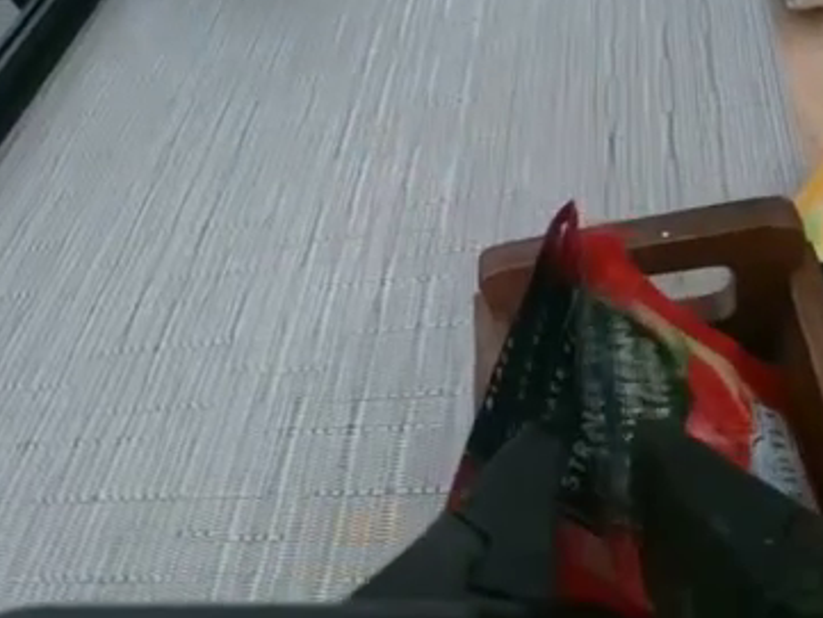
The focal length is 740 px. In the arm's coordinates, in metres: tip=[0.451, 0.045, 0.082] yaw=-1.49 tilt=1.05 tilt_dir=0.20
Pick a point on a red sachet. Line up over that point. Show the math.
Red sachet: pixel (664, 384)
Going straight down, the gripper lands at: (600, 474)
Gap right in the image ≈ 0.012 m
Gap up in the image ≈ 0.021 m
Image right, in the arm's axes = (cos(yaw), sin(yaw)) = (cos(-1.49), sin(-1.49)) = (0.081, -0.997)
Image up, in the arm's axes = (-sin(yaw), cos(yaw)) = (0.997, 0.081)
Move = gap right * image right + gap up * image up = 0.012 * (0.081, -0.997) + 0.021 * (0.997, 0.081) = (0.022, -0.010) m
Target = tip + move = (0.451, 0.045) + (0.022, -0.010) = (0.473, 0.035) m
Distance to move = sqrt(0.022^2 + (-0.010)^2) = 0.024 m
Already lined up (within 0.02 m)? 0.024 >= 0.02, so no
